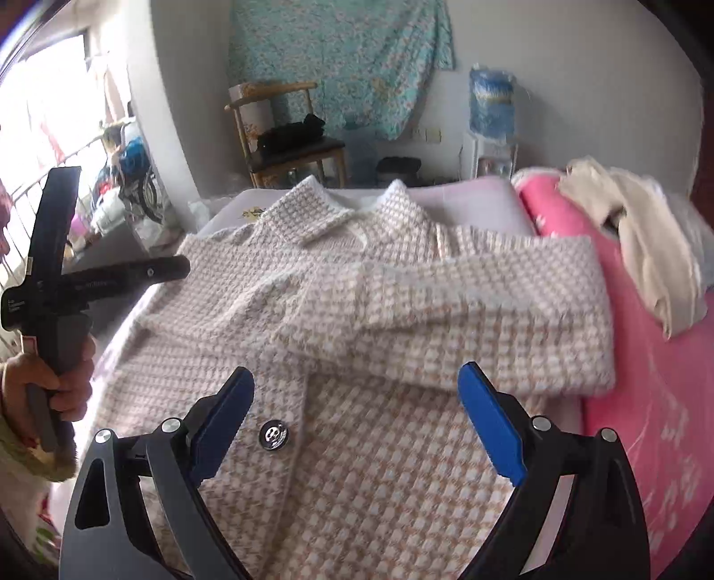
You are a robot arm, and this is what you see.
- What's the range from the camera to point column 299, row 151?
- Approx. 98.8 centimeters
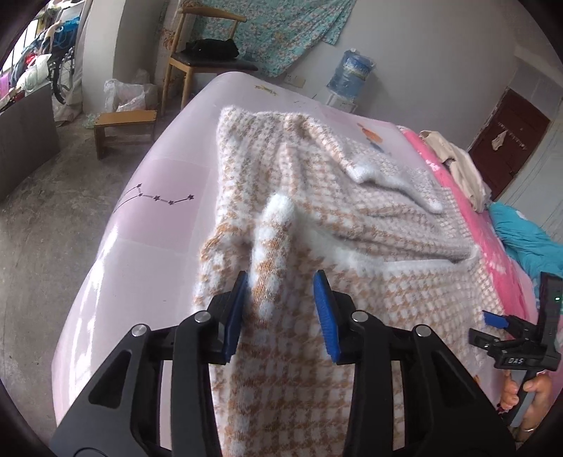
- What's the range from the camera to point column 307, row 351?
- Approx. 11.2 centimeters
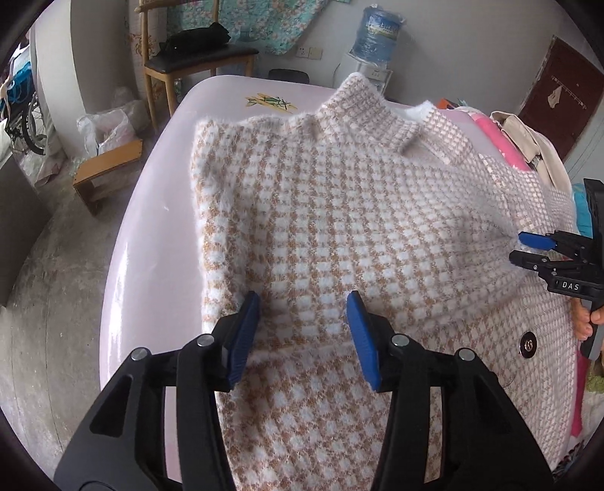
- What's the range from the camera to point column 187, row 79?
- Approx. 100.7 centimeters
